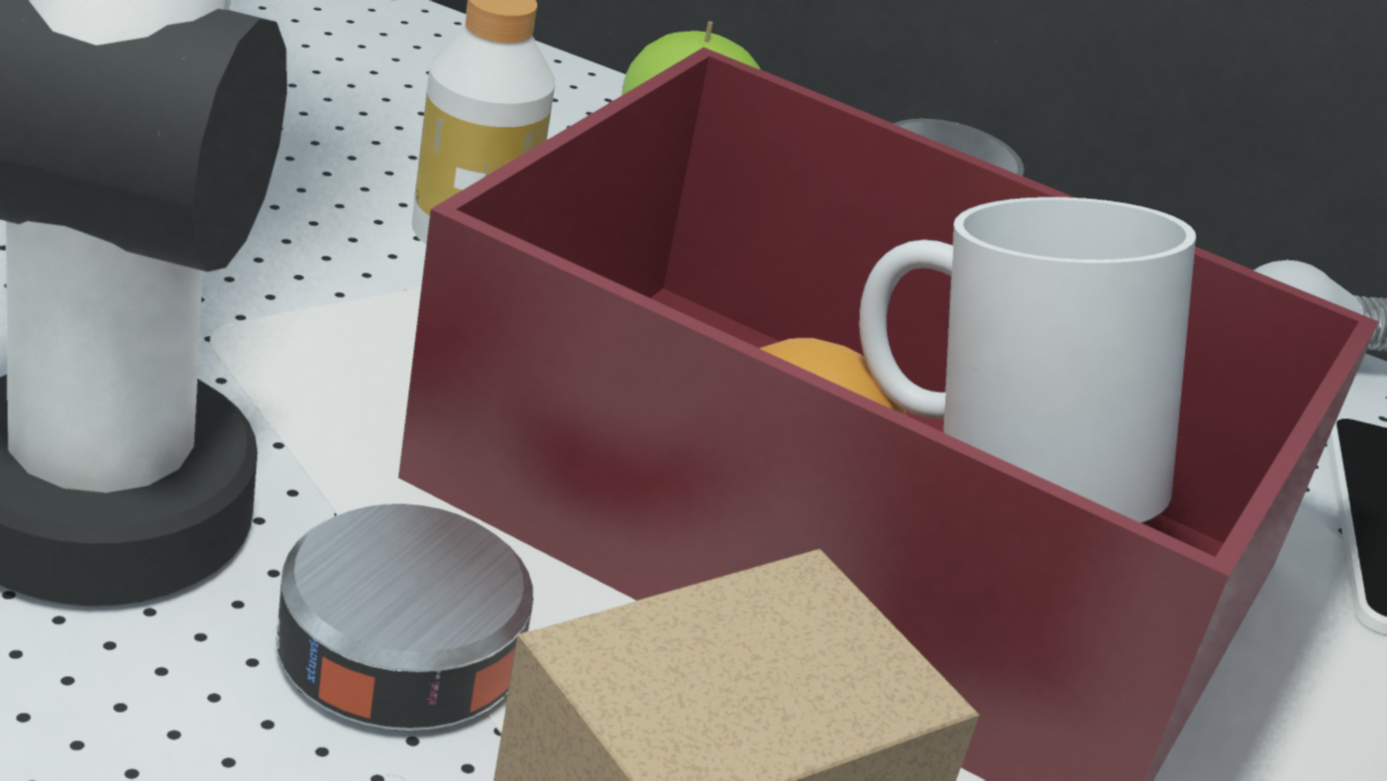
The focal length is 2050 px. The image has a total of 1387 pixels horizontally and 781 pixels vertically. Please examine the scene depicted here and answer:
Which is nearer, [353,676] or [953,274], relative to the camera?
[353,676]

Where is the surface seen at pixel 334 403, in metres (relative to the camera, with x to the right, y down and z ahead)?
(-0.144, 0.005, 0.824)

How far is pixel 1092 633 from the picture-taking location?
2.174ft

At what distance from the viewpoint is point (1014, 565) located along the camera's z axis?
2.186 feet

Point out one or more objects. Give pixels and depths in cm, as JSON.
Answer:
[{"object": "can", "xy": [402, 615], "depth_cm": 67.5}]

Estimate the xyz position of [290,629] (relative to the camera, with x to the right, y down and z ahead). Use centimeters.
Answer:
(-13.3, 7.9, 67.6)

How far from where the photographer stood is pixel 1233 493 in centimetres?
83.7

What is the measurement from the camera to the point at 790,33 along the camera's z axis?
4.462 feet

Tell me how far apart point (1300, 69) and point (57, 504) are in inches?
32.22

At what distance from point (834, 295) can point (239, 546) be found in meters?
0.290

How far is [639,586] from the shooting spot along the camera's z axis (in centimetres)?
75.3

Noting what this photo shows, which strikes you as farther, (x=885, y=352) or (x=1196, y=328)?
(x=1196, y=328)

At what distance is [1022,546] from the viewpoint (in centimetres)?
66.2

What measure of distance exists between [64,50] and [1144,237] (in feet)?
1.223

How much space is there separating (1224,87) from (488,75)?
0.549m

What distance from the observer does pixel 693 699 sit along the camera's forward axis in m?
0.581

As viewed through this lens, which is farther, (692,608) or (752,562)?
(752,562)

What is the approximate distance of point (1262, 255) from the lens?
4.225ft
